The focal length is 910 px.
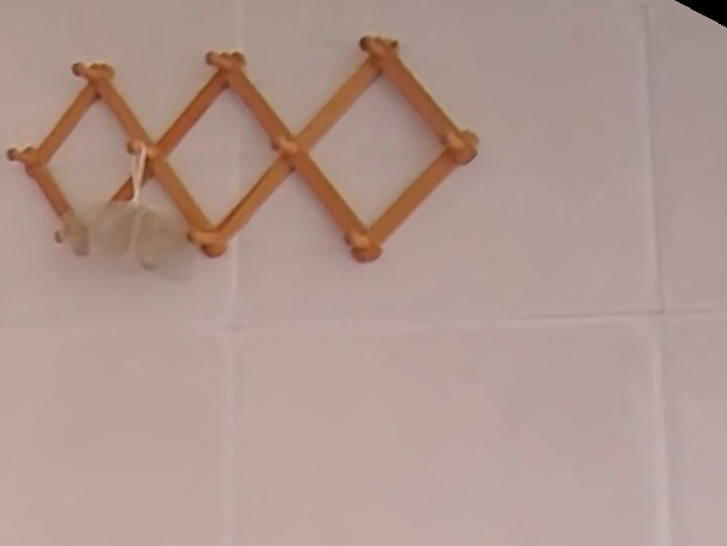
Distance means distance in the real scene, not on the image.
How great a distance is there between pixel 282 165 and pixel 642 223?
39.7 centimetres

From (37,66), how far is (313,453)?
0.607m

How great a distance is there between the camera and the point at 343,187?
102.2cm

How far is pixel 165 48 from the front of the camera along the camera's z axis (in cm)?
112.5

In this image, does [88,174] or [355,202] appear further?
[88,174]

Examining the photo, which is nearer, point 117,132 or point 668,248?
point 668,248

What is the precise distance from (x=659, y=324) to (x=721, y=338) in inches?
2.97

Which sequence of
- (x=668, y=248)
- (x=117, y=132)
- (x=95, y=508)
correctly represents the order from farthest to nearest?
(x=117, y=132), (x=95, y=508), (x=668, y=248)

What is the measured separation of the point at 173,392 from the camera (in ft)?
3.430

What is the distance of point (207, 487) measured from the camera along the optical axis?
1.022 meters

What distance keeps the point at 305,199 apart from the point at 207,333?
0.633 ft

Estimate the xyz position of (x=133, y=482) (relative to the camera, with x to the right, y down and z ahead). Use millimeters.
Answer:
(-265, 242, 1038)

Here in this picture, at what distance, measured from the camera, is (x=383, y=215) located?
1.005 meters

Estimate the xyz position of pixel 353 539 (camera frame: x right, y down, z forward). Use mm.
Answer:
(-10, 285, 970)

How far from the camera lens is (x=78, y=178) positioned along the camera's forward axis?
1.137 meters

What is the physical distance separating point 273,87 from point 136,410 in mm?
409

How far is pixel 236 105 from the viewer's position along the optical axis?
1.075 m

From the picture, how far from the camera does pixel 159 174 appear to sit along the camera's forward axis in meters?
1.076

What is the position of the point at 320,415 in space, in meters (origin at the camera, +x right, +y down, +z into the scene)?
(-0.048, 0.158, 1.005)

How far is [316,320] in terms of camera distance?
40.21 inches

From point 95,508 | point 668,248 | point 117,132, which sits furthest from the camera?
point 117,132

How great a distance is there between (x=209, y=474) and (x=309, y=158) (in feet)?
1.229

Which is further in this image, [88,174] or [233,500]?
[88,174]
